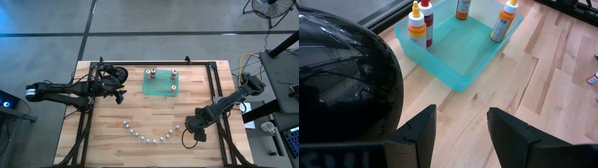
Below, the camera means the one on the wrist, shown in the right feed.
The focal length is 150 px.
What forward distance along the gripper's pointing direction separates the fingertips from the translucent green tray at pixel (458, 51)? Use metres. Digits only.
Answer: 0.275
